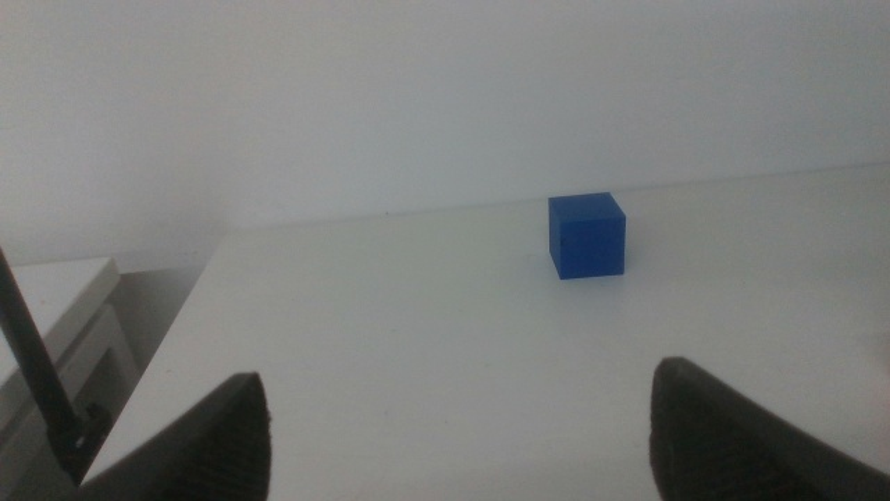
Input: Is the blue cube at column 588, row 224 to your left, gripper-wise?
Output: no
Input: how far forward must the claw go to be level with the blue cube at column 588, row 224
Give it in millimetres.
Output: 346 mm more.
